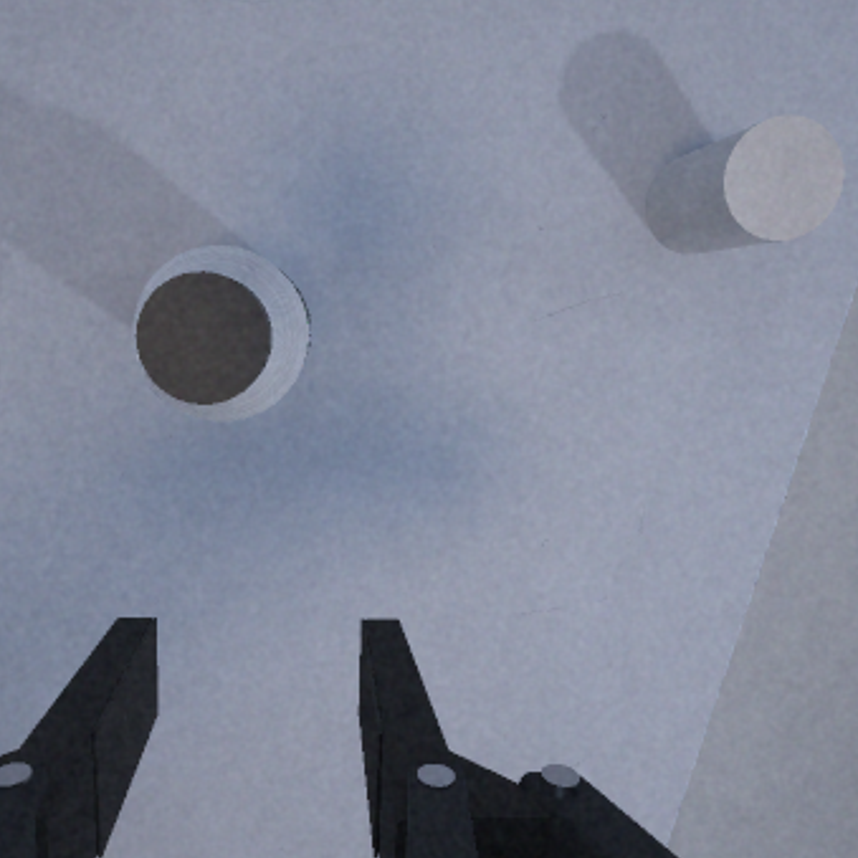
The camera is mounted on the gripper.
To line the gripper up with the cylinder, it should move 0.134 m to the right and 0.102 m up.
The gripper's remaining advance to be level with the bottle is 0.036 m.
In the end effector frame, the vertical misalignment between the approach axis and the bottle is 0.063 m up.
The fingertips would draw even with the cylinder after a forward move of 0.083 m.
Horizontally, the bottle is offset from the gripper to the left.
Aligning the claw with pixel (234, 828) in the end effector's frame takes 0.022 m to the left and 0.137 m down.
